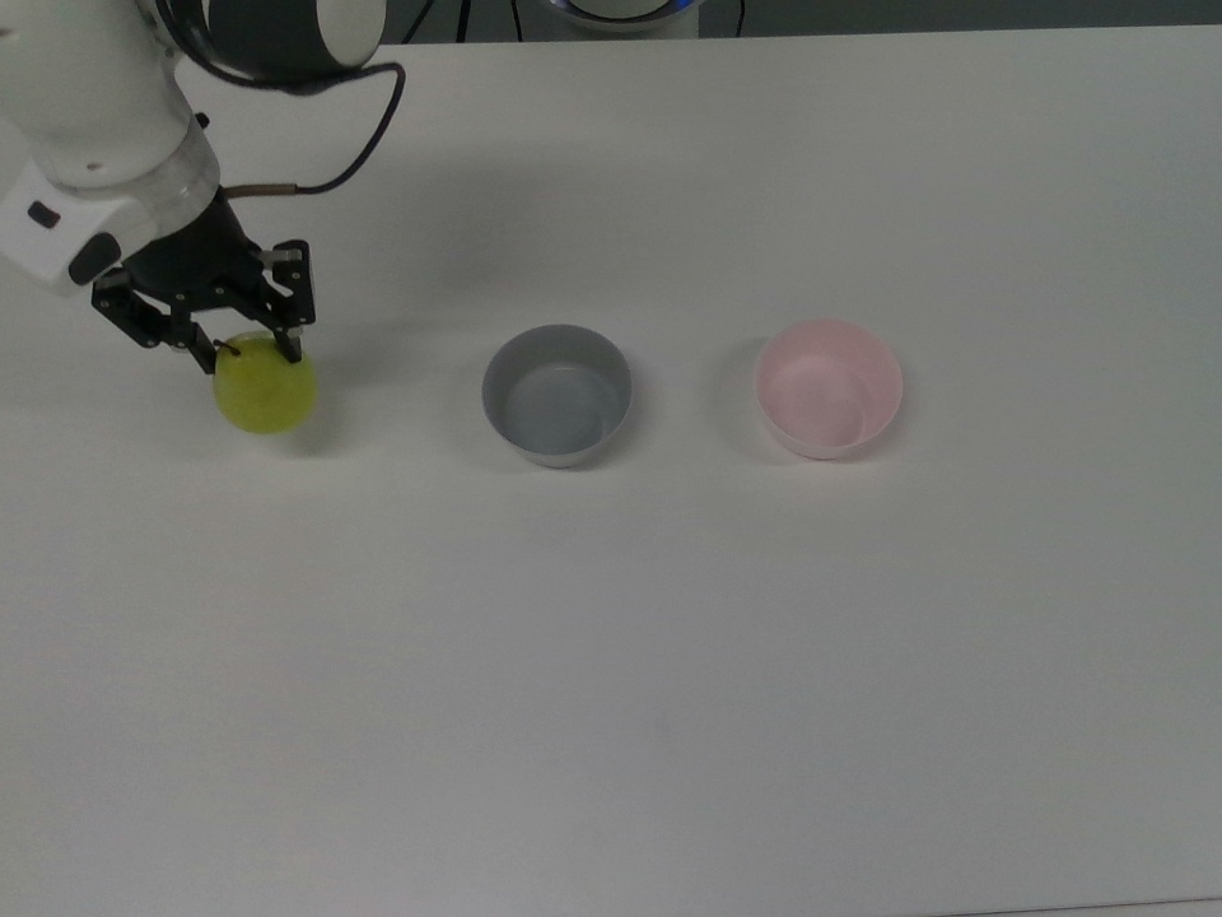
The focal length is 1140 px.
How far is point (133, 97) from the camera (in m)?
0.583
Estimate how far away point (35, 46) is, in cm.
53.3
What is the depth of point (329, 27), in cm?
58.2
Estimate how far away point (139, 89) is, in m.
0.584
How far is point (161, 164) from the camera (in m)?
0.619
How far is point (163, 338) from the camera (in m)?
0.784
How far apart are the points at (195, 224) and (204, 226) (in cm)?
0.5
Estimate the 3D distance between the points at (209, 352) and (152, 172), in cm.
22.5
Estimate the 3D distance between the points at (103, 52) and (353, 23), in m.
0.120
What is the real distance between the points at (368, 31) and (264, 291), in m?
0.240
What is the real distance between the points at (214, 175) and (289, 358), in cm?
18.4
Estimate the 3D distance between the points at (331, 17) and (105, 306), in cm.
28.6
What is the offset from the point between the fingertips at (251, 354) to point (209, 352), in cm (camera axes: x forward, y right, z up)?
-1.0, -2.6, 0.1
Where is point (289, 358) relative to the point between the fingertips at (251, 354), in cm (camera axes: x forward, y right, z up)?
-0.7, 3.0, -0.3
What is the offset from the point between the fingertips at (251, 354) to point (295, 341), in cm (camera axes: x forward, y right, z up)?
-1.6, 3.8, 0.8
